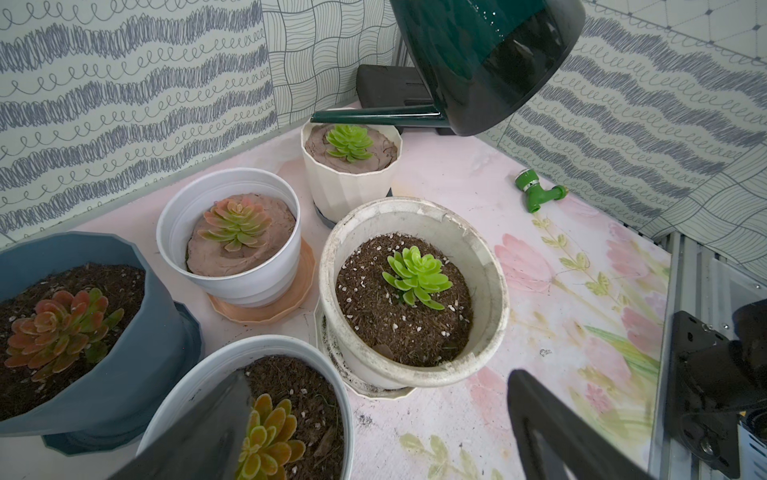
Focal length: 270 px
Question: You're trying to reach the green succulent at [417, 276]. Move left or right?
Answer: Right

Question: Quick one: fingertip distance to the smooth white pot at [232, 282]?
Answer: ~188 mm

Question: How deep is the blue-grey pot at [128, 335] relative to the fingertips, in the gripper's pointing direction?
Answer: ~76 mm

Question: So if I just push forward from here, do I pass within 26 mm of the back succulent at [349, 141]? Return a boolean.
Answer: False

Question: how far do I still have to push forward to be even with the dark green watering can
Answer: ~238 mm

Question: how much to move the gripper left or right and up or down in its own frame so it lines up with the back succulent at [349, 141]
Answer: Left by 37 mm / up by 29 mm

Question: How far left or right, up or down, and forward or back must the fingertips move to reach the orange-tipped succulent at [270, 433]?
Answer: Left by 71 mm / down by 101 mm / forward by 40 mm

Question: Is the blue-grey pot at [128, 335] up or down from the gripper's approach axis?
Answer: Down

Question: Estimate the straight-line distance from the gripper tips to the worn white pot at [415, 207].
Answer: ~208 mm

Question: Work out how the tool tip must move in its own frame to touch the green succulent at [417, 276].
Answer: Right by 36 mm / down by 59 mm / forward by 145 mm

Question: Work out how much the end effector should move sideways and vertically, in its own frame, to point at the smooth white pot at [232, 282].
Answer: Left by 127 mm / down by 53 mm

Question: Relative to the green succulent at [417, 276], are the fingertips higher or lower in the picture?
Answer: Lower

